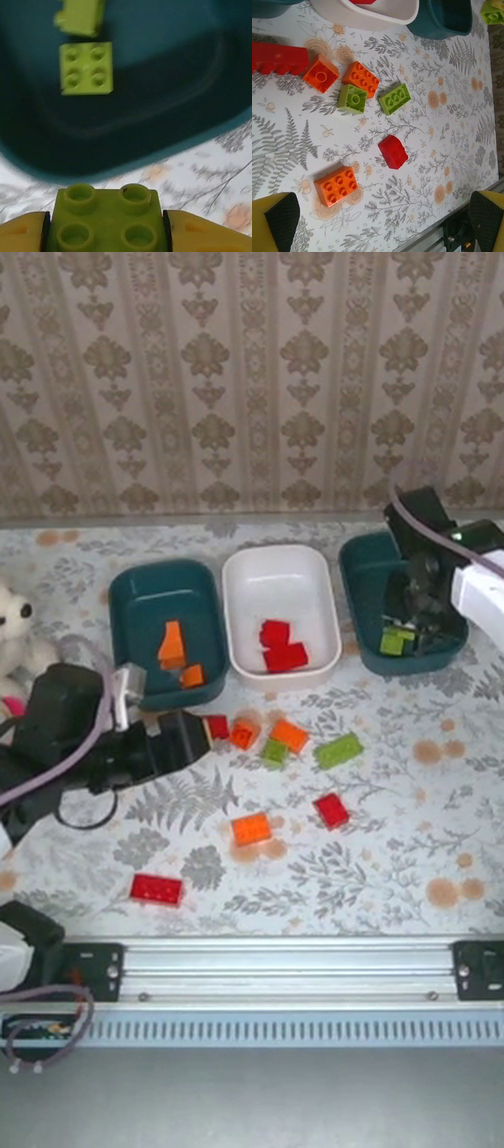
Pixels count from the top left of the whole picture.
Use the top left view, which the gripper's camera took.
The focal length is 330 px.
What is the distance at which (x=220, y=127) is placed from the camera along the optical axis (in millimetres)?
165

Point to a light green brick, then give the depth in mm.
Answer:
(107,239), 89 mm

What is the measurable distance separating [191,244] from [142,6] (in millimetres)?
178

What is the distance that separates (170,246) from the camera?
0.083 meters

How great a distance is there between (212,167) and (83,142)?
0.301 ft

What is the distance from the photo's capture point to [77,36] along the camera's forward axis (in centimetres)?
21.9

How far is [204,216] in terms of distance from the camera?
0.241 m

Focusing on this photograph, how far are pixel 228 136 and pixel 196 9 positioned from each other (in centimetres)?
8.9

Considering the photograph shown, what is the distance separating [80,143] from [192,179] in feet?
0.271

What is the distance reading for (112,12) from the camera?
0.218 meters

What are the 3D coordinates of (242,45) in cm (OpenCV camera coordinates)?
(6.8, -4.8, 19.6)

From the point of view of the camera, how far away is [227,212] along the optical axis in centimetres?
24.1

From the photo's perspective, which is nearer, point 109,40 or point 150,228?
point 150,228

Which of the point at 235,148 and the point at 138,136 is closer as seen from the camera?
the point at 138,136

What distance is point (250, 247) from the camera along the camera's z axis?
7.5cm

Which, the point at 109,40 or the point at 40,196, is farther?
the point at 40,196

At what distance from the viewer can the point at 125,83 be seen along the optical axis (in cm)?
22.4

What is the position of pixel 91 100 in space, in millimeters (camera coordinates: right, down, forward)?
(-24, -18, 226)
